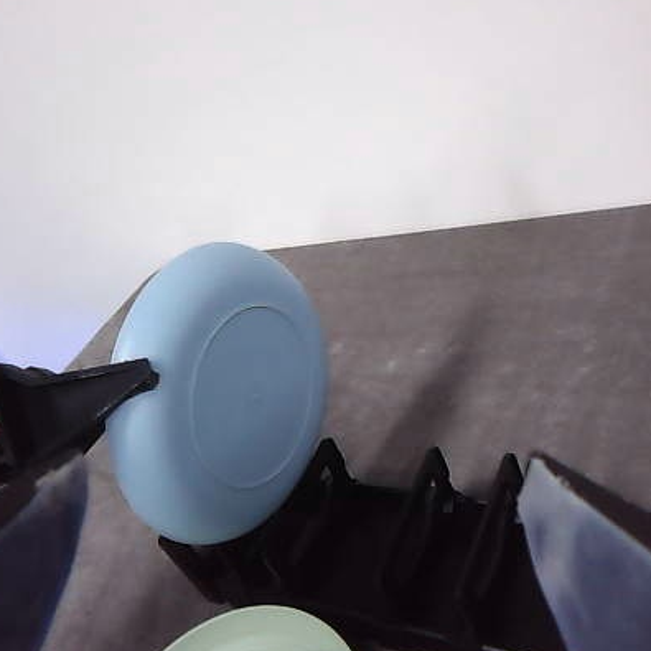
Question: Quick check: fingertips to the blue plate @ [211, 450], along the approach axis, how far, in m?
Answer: It's 0.255 m.

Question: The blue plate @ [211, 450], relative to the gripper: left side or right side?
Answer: Hmm, left.

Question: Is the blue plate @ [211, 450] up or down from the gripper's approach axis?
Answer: Go down.

